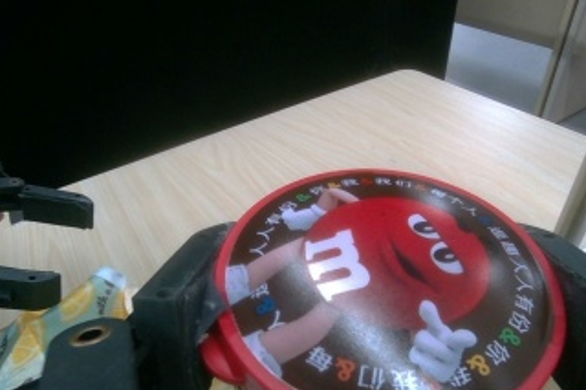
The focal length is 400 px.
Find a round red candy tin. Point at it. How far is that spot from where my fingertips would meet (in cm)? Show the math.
Where the fingertips would meet: pixel (365, 242), depth ≈ 11.2 cm
Round red candy tin: pixel (387, 337), depth ≈ 6.7 cm
Ahead = object depth - fingertip depth = 6.7 - 11.2 = -4.5 cm
Right of the fingertips ≈ 0.0 cm
Down from the fingertips ≈ 1.4 cm
Straight-line distance = √(ahead² + right² + down²) = √((-4.5)² + 0.0² + 1.4²) = 4.7 cm
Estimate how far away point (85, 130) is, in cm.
81.0
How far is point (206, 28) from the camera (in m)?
0.864
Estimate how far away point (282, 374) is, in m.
0.062
